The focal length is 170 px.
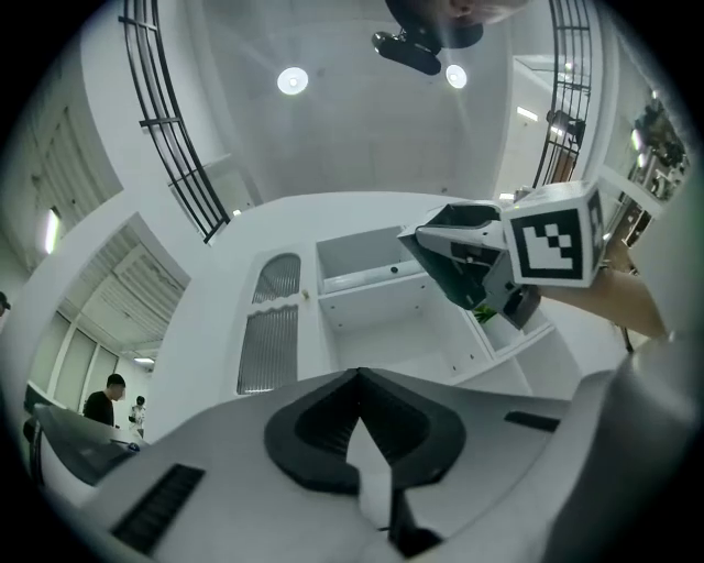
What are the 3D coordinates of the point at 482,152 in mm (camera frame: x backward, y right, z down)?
(-1851, 2028, -2112)

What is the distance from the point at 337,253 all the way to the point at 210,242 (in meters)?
1.907

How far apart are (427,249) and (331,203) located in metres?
1.580

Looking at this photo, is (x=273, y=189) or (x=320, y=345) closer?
(x=320, y=345)

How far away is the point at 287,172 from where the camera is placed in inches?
98.64

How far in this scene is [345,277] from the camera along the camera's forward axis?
541 mm

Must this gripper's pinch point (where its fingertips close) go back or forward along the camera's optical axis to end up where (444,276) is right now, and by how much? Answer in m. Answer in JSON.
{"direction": "forward", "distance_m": 0.112}

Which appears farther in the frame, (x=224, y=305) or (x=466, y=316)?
(x=224, y=305)

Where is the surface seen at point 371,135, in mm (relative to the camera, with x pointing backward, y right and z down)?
(-2076, 247, -2307)

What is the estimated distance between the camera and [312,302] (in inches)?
18.81

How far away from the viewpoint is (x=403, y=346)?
0.596 metres

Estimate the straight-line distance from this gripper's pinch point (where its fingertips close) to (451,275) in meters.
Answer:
0.178

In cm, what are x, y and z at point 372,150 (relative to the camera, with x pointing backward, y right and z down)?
(-225.7, 27.5, -216.7)

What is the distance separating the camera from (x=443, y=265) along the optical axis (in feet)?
0.699

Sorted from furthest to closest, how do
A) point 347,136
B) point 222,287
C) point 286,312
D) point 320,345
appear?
point 347,136, point 222,287, point 286,312, point 320,345

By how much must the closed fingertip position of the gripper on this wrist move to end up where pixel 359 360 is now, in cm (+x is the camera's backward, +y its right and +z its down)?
(-47.8, 0.6, 23.0)

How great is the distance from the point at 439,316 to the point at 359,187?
2884 mm

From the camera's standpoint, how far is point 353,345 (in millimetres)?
627

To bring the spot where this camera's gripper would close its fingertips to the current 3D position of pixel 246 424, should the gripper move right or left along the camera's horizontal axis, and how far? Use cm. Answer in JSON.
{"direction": "left", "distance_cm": 4.7}

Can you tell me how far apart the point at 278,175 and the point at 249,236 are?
191.3cm

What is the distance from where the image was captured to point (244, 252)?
1214 mm

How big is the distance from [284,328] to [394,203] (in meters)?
1.347

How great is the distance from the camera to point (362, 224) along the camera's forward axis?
1.167m

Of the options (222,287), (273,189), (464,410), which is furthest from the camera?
(273,189)

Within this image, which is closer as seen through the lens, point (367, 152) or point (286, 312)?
point (286, 312)

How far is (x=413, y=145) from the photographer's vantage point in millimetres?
2145

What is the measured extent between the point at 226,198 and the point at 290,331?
3.615 metres
